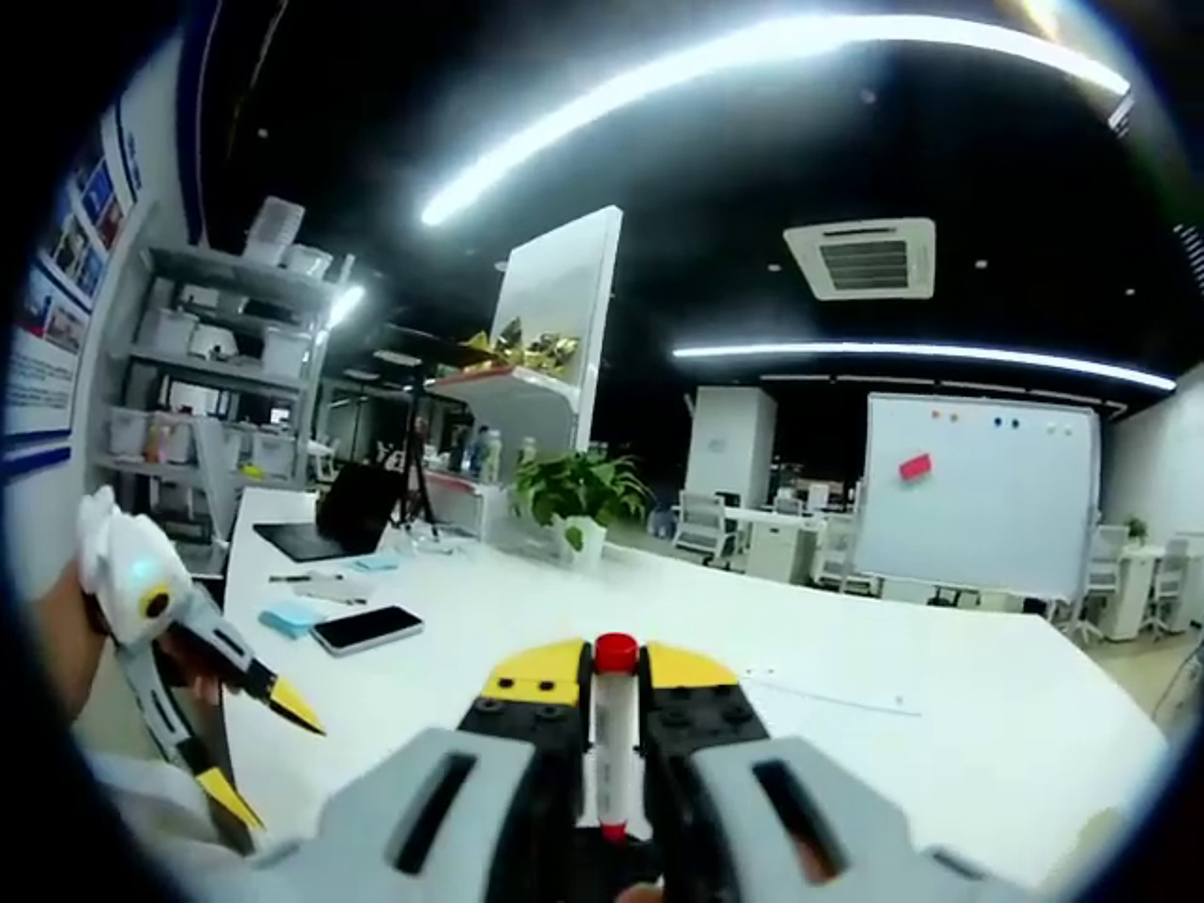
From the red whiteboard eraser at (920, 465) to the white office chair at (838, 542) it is 2.204 meters.
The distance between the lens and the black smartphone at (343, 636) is 0.371 meters.
